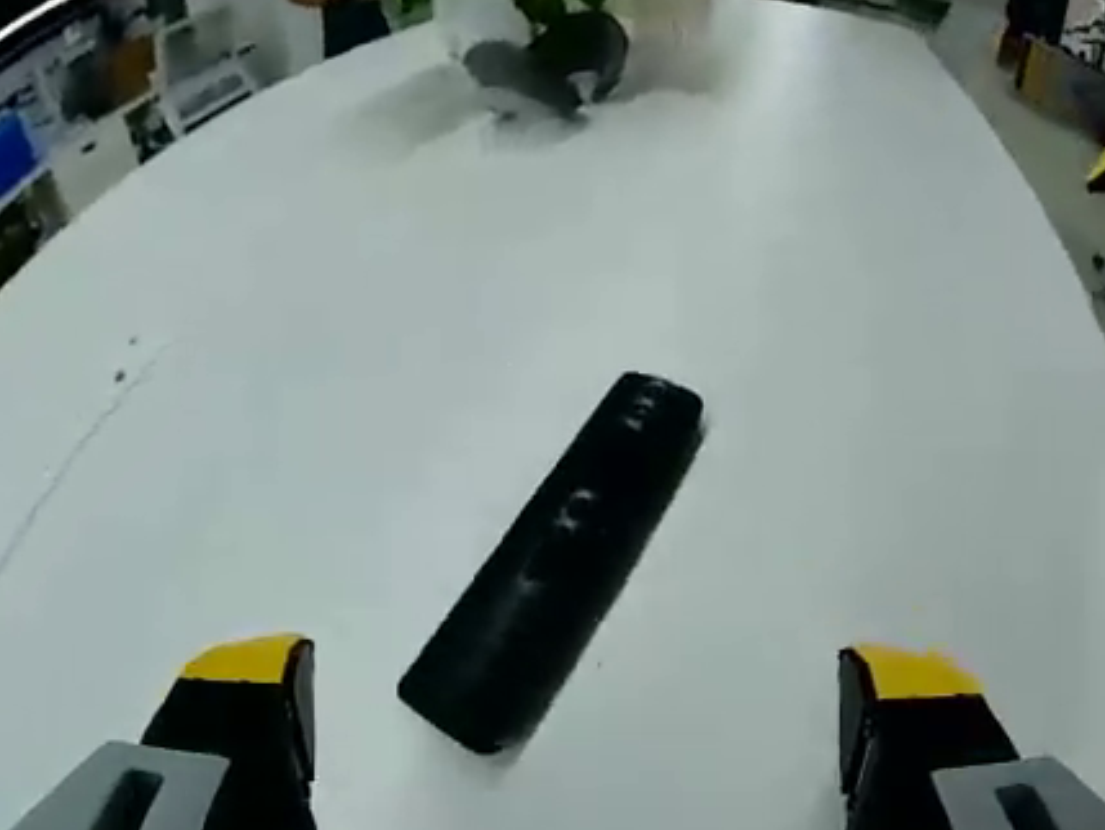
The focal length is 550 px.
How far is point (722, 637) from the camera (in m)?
0.15
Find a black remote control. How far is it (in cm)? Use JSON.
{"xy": [495, 661], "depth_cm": 14.2}
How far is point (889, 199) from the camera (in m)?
0.33
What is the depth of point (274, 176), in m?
0.44
